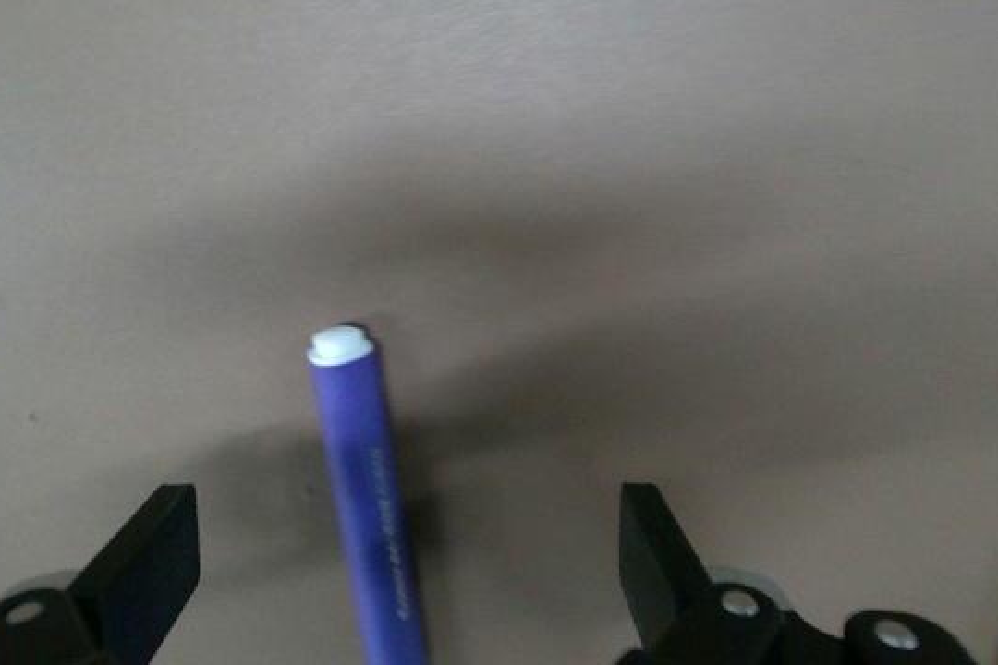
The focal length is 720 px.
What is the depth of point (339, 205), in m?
0.162
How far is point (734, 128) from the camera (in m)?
0.154
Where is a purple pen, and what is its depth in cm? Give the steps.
Location: (366, 499)
Edges: (335, 503), (400, 491)
Span in pixels = sqrt((400 - 335)^2 + (503 - 491)^2) = 66 px
Real span ≈ 1.6 cm
Distance from the camera = focal length * real span / span in pixels = 720 * 1.6 / 66 = 17.5 cm
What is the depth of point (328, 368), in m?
0.160
